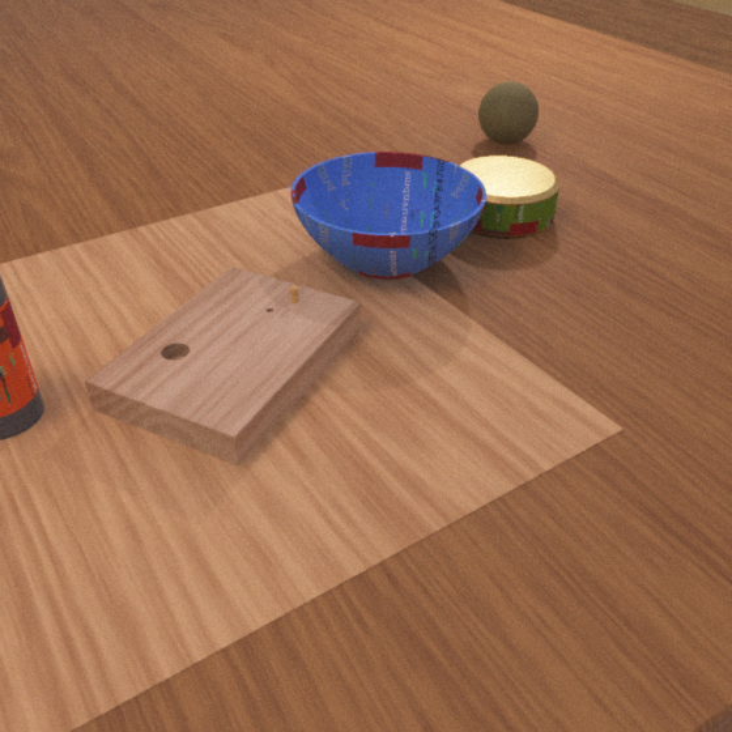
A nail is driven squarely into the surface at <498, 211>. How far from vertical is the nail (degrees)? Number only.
90
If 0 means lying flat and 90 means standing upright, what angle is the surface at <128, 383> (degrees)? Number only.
0
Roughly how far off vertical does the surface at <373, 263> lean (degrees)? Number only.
36
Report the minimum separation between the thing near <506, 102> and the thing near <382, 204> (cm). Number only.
16
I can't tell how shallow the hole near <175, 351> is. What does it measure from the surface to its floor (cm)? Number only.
1
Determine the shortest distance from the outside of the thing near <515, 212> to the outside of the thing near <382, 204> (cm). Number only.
1
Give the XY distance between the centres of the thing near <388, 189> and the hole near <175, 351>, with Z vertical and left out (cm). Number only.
19
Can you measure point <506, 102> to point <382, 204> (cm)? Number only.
20
